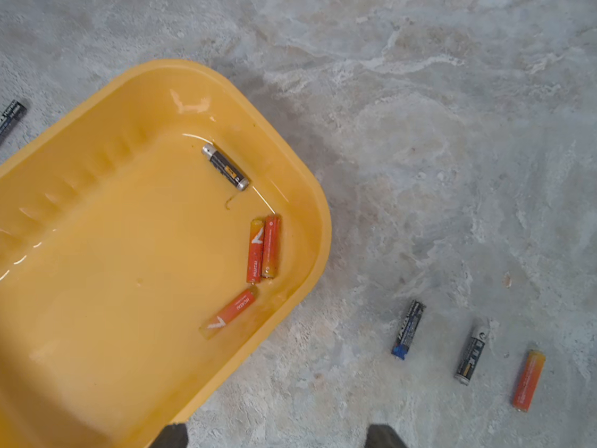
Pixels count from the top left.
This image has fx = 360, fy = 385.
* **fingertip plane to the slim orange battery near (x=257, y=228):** 0.182 m
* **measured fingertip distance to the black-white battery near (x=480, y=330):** 0.239 m
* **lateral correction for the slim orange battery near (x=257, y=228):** left
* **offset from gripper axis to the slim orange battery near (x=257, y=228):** left by 0.016 m and down by 0.030 m
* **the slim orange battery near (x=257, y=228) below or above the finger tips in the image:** above
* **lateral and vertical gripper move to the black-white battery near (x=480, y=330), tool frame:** right by 0.155 m and down by 0.096 m
